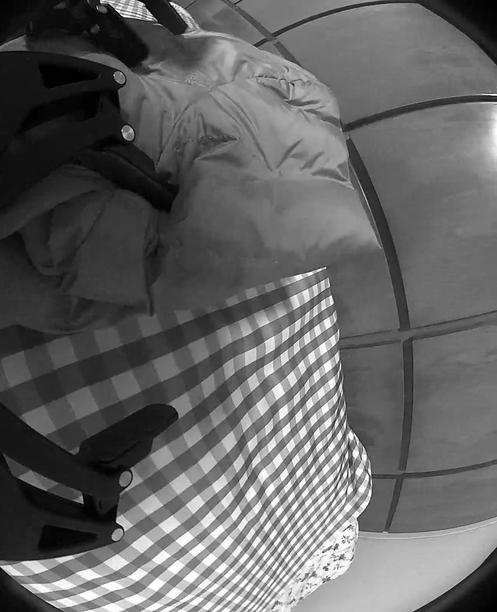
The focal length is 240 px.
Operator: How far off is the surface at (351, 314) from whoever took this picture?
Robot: It's about 39.9cm away.
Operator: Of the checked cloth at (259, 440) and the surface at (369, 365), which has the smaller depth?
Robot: Pretty sure it's the checked cloth at (259, 440).
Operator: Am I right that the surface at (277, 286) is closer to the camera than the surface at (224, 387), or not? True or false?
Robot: False
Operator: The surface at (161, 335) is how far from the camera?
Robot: Around 14.6cm.
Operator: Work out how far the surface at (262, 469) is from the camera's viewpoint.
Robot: Around 22.1cm.
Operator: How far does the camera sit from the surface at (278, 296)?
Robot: It's roughly 25.2cm from the lens.
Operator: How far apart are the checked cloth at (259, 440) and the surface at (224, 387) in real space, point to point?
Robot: Just about 8.7cm.
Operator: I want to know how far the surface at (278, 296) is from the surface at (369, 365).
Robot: Straight line: 28.3cm.
